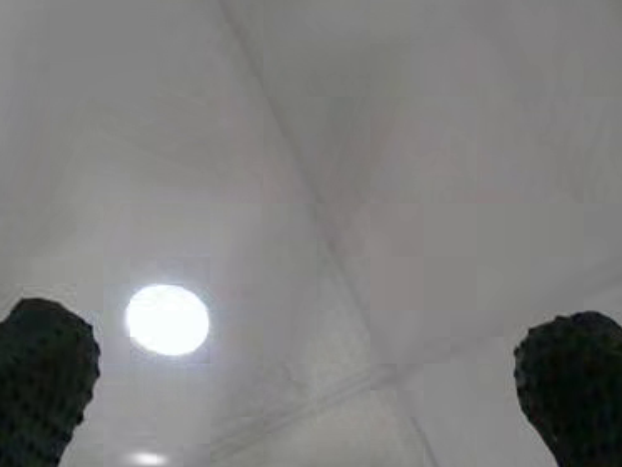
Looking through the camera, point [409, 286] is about 68.0 centimeters away.
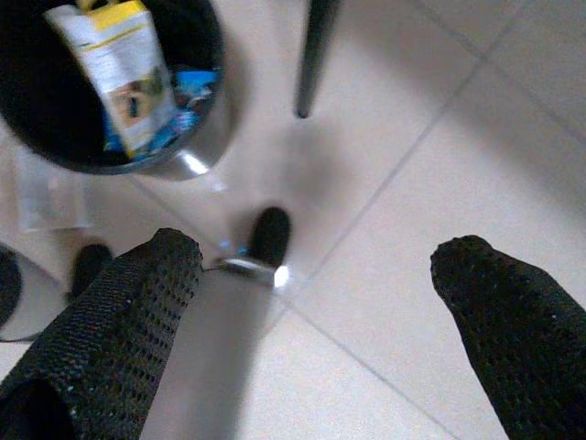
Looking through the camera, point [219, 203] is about 62.0 centimeters away.
